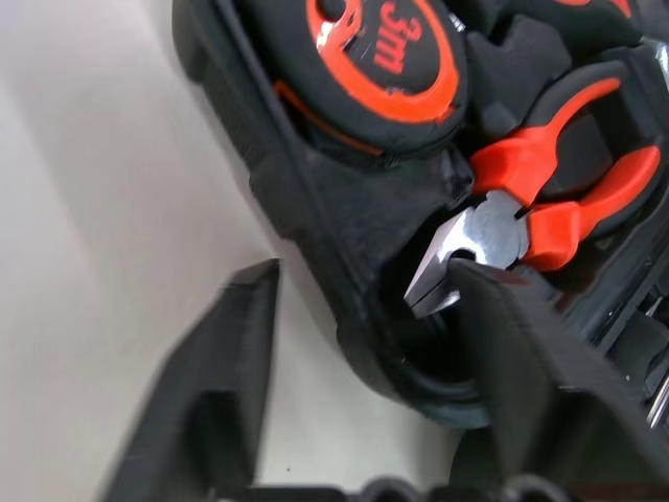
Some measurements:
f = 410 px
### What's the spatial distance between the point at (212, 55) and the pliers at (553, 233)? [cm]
Estimated: 10.7 cm.

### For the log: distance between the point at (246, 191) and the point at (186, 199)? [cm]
approx 1.5 cm

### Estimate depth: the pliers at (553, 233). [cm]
Its depth is about 12.5 cm.

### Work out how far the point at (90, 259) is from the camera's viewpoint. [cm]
8.8 cm.

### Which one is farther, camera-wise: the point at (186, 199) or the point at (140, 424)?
It's the point at (186, 199).

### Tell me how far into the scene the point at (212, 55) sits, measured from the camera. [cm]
The camera is 9.3 cm from the point at (212, 55).

